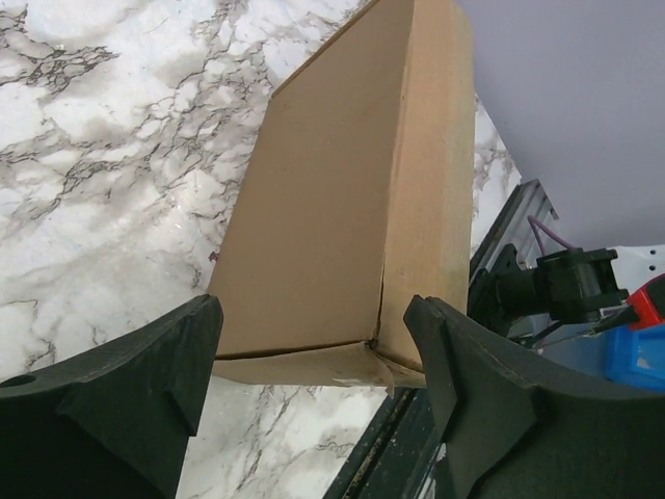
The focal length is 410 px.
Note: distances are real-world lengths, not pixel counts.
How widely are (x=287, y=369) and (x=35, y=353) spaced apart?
14.9cm

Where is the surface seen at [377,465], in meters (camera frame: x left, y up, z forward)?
(-0.039, -0.196, 0.377)

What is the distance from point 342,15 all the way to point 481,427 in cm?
54.1

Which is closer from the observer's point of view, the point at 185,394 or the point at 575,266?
the point at 185,394

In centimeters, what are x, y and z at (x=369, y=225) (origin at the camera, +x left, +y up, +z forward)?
(-1.5, 1.3, 17.9)

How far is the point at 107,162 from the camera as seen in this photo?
11.22 inches

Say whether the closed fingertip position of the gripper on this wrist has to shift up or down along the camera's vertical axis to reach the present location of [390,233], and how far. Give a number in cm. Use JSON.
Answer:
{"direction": "up", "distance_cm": 2.8}

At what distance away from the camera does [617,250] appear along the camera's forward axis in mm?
458

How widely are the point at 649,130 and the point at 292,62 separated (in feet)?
1.86

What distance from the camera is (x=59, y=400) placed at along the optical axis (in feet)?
0.20

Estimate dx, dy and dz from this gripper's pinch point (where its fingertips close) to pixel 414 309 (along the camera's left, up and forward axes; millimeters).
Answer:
(-36, -2, 4)

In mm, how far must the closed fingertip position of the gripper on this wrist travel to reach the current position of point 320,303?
36

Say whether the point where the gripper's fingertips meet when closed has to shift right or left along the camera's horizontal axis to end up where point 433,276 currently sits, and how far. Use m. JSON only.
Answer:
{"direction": "right", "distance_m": 0.051}

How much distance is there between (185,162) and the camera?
323mm

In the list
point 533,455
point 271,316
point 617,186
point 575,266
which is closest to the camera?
point 533,455

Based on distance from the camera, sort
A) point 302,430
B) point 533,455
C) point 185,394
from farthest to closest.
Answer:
point 302,430
point 185,394
point 533,455

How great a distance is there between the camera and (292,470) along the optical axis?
1.047ft

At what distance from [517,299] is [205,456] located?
1.407ft

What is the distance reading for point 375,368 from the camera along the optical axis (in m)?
0.17

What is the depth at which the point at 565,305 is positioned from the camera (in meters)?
0.48

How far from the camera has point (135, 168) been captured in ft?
0.97

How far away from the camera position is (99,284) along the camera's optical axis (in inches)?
10.38

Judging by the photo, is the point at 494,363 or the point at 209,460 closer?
the point at 494,363

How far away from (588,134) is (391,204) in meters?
0.66

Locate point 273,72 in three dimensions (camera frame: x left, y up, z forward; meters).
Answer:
(0.063, 0.183, 0.408)

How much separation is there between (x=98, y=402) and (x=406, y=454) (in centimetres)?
38.8

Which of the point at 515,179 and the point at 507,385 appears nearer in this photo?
the point at 507,385
